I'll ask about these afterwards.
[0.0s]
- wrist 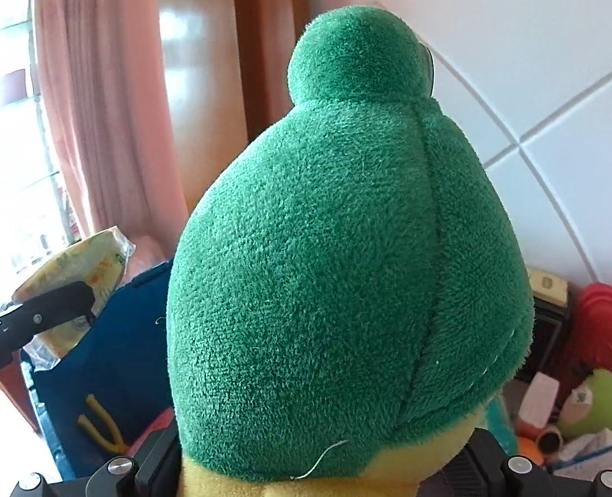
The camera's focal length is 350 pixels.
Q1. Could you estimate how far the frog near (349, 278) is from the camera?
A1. About 6.4 cm.

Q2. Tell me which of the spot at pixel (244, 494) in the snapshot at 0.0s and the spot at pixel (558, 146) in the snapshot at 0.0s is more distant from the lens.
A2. The spot at pixel (558, 146) in the snapshot at 0.0s.

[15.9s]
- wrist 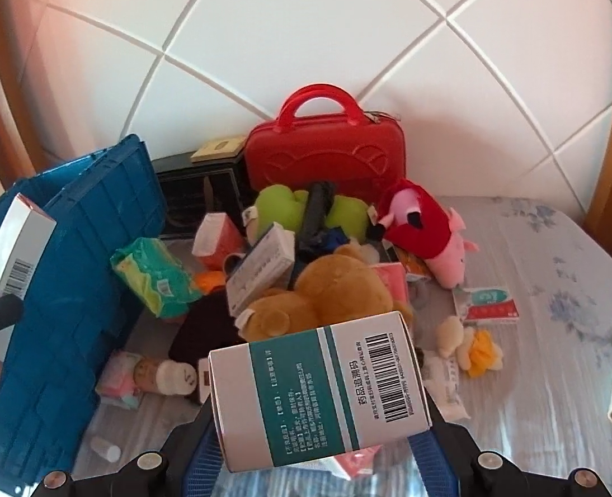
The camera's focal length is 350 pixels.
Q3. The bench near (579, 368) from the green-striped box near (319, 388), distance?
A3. About 53.1 cm.

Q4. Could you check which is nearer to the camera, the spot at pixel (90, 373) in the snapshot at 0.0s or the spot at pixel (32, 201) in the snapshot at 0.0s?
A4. The spot at pixel (90, 373) in the snapshot at 0.0s.

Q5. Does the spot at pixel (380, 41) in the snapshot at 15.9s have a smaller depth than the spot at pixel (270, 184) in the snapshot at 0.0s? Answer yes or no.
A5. No.

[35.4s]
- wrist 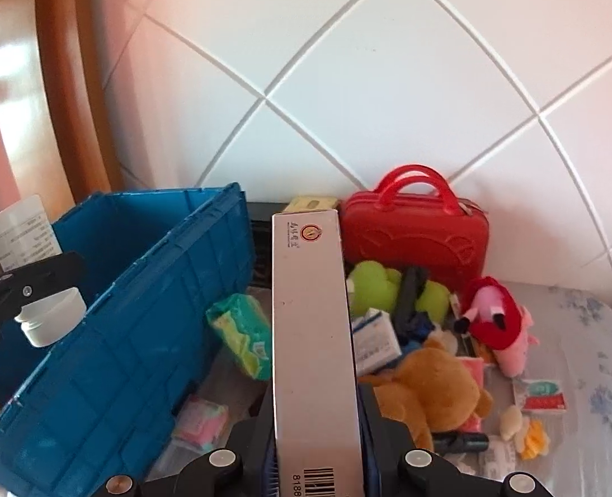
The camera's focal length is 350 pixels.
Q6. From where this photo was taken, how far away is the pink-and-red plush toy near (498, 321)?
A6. About 46.5 cm.

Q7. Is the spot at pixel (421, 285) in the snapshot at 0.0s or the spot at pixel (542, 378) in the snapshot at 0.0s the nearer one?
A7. The spot at pixel (421, 285) in the snapshot at 0.0s.

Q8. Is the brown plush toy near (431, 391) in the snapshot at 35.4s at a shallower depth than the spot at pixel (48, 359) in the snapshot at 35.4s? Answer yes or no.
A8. No.

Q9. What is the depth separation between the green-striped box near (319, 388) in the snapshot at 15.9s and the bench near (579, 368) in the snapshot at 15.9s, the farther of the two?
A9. About 30.1 cm.

